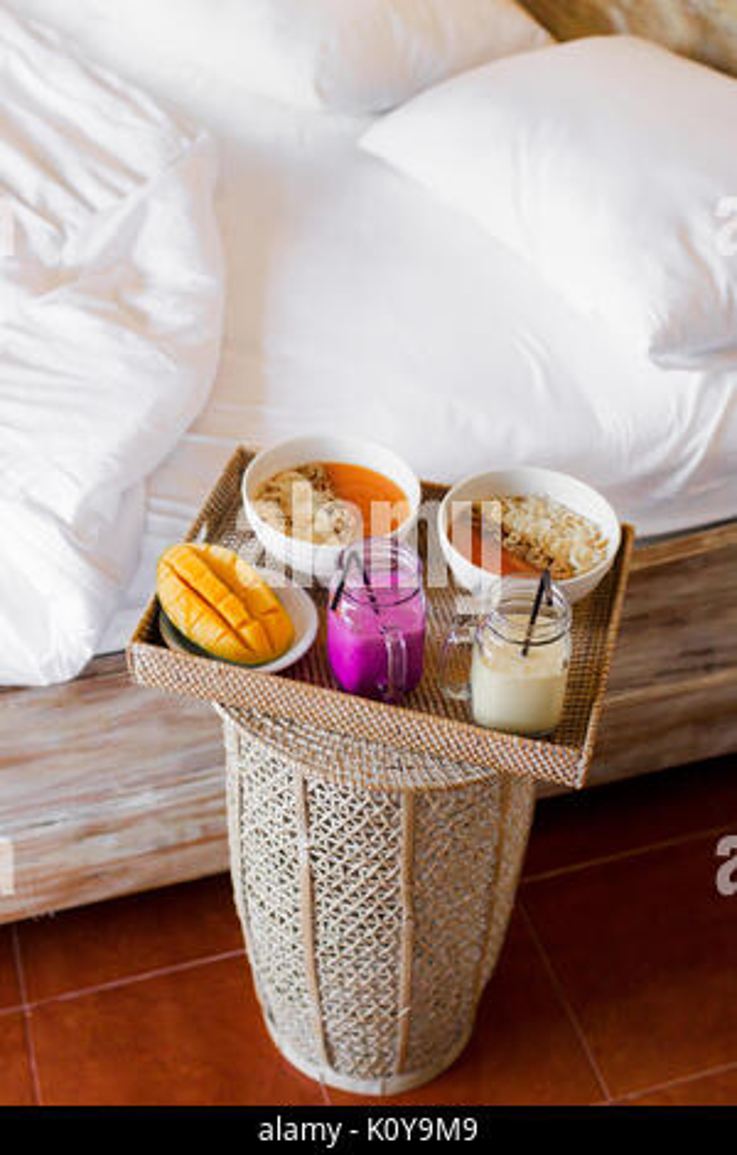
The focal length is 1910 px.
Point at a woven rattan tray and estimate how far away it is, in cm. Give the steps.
Location: (418, 711)
Edges: (138, 632), (595, 721)
Apparent size = √((595 - 138)² + (721 - 632)²) = 466 px
Physical size ≈ 38.0 cm
Distance from the camera = focal length · physical size / apparent size = 1910 · 38.0 / 466 = 155.8 cm
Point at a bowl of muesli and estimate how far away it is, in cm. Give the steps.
Location: (526, 529)
Edges: (438, 524), (620, 536)
Apparent size = √((620 - 438)² + (536 - 524)²) = 182 px
Physical size ≈ 16.0 cm
Distance from the camera = focal length · physical size / apparent size = 1910 · 16.0 / 182 = 167.9 cm
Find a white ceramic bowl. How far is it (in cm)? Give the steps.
Location: (531, 487)
Edges: (438, 519), (617, 524)
Apparent size = √((617 - 438)² + (524 - 519)²) = 179 px
Physical size ≈ 16.0 cm
Distance from the camera = focal length · physical size / apparent size = 1910 · 16.0 / 179 = 170.7 cm
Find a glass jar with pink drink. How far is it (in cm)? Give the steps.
Location: (377, 620)
Edges: (377, 696), (379, 539)
Apparent size = √((379 - 377)² + (696 - 539)²) = 157 px
Physical size ≈ 12.8 cm
Distance from the camera = focal length · physical size / apparent size = 1910 · 12.8 / 157 = 155.7 cm
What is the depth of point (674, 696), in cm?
214.4
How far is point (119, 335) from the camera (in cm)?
192.5
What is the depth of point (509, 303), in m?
2.096
